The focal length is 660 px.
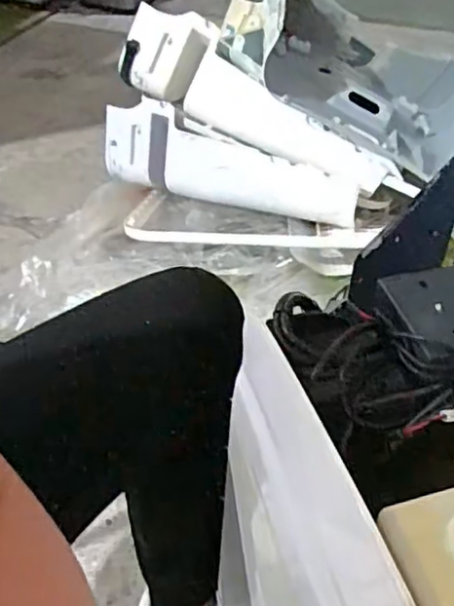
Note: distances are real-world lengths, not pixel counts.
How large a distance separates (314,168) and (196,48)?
312 mm

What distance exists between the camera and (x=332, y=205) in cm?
120.3

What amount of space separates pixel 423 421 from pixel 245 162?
2.841 ft

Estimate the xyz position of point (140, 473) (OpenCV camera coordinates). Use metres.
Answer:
(-0.084, 0.164, 0.664)

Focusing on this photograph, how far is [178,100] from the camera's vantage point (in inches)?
50.69

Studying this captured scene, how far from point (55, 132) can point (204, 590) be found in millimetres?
1284

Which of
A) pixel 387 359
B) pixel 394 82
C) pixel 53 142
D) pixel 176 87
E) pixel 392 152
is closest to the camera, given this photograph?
pixel 387 359

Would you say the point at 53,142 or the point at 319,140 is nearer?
the point at 319,140

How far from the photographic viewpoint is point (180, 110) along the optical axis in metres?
1.25

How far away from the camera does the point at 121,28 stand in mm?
2193

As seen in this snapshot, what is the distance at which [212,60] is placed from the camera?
1.18 m

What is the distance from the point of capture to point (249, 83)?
1.17m

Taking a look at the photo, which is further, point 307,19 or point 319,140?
point 307,19

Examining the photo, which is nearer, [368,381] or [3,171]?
[368,381]

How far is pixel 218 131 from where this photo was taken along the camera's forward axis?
4.056ft

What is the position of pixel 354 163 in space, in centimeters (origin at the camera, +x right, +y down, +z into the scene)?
(22.6, -24.9, 114.2)

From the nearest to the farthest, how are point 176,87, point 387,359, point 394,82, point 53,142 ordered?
point 387,359, point 176,87, point 394,82, point 53,142

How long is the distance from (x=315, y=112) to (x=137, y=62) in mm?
359

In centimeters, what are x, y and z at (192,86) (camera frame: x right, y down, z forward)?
(-6.7, -41.7, 123.2)

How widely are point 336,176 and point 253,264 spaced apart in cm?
22.0

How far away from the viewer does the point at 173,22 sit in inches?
45.17

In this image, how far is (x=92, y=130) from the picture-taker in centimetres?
166.2

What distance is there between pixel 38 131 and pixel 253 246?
2.863 ft
